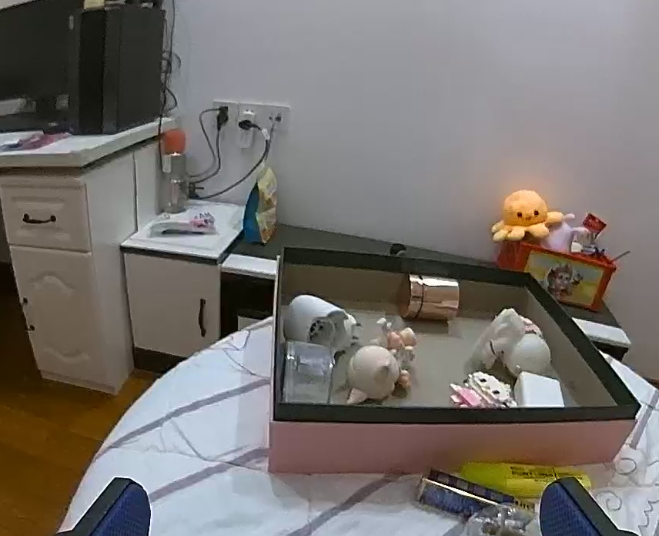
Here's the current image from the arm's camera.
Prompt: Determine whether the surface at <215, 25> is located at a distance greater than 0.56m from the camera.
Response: Yes.

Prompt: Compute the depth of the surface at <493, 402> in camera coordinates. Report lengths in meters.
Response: 0.33m.

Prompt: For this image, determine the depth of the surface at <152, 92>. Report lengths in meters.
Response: 1.31m.

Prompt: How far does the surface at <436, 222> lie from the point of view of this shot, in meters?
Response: 1.50m.

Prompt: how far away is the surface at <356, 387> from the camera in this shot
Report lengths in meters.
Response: 0.35m.

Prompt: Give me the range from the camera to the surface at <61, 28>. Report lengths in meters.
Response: 1.21m.

